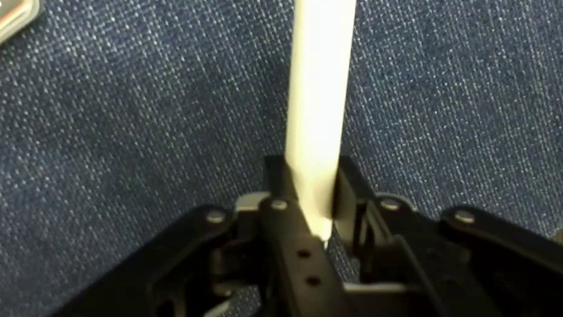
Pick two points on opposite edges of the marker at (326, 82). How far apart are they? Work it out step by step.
Physical span ≈ 1.9 cm
Opposite edges: (289, 79), (347, 85)
Span in the image = √((347 - 289)² + (85 - 79)²) = 58 px
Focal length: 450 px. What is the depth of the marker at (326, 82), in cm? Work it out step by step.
Depth = focal length × physical span / span in the image = 450 × 1.9 / 58 = 14.7 cm
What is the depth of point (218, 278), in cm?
12.1
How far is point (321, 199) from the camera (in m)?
0.158
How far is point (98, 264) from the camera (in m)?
0.244
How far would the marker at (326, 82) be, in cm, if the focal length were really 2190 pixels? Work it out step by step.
Depth = focal length × physical span / span in the image = 2190 × 1.9 / 58 = 71.7 cm
